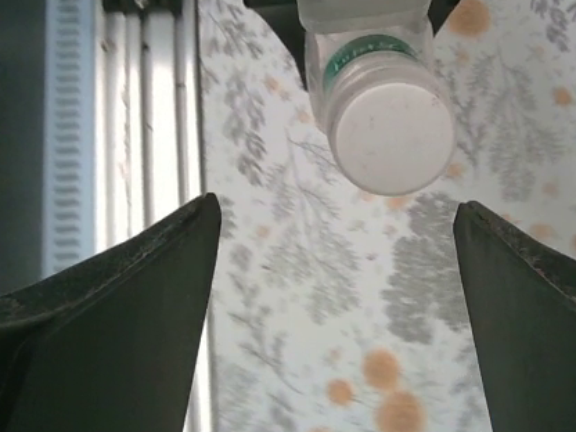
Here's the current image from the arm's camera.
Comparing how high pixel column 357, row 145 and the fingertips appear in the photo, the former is higher.
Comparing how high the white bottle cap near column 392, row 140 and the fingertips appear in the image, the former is higher.
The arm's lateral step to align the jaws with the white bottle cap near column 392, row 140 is 1.7 centimetres to the right.
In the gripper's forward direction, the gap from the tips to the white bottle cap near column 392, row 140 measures 2.5 centimetres.
